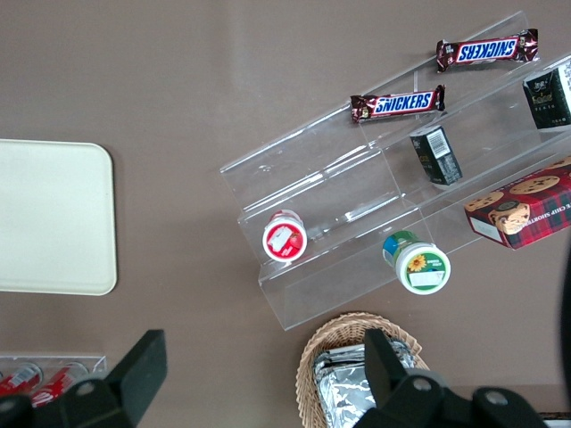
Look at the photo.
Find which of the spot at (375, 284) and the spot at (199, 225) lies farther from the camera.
the spot at (199, 225)
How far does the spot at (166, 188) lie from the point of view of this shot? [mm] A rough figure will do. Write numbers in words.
five hundred eighty millimetres
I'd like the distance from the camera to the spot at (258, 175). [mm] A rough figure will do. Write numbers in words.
five hundred seventy millimetres
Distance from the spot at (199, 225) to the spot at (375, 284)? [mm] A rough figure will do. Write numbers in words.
two hundred ninety-seven millimetres
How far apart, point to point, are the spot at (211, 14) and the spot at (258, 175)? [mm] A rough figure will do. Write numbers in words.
two hundred forty-nine millimetres
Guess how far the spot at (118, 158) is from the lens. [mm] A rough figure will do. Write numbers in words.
five hundred seventy-four millimetres
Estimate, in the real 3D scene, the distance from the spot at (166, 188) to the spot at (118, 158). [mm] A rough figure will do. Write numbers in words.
eighty-nine millimetres
